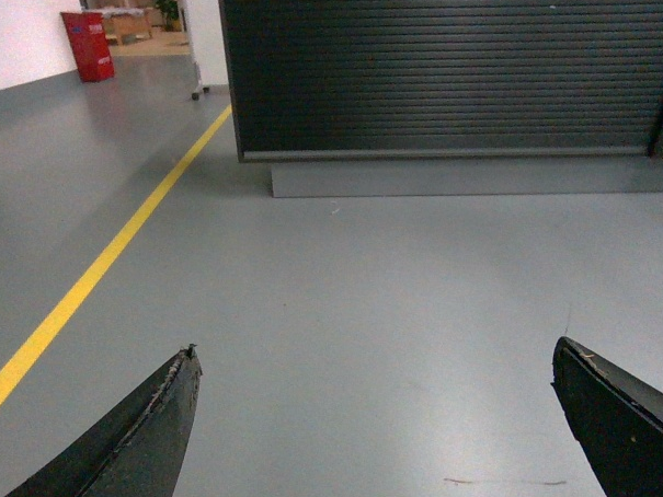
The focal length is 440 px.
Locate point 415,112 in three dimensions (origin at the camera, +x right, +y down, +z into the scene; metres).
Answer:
(0.256, -0.416, 1.340)

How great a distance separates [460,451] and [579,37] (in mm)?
1182

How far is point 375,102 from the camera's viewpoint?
1326 millimetres

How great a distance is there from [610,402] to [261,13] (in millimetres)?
1349

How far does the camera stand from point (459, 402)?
31.90 inches

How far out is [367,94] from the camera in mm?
1316

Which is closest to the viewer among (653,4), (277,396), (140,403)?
(140,403)

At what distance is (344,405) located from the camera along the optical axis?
2.642 feet

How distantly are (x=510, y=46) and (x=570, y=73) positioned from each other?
8.16 inches

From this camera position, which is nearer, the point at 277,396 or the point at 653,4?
the point at 277,396

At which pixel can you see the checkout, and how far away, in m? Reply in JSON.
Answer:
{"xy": [446, 70], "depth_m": 1.284}

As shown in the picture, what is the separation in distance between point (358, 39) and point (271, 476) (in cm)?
111.7

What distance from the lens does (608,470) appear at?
0.269 ft

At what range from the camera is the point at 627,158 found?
1.46 m

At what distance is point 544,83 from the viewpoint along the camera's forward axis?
51.33 inches

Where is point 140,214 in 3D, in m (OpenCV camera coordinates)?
(-0.638, -0.116, 1.478)

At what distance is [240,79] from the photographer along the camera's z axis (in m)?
1.30

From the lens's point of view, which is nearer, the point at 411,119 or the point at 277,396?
the point at 277,396
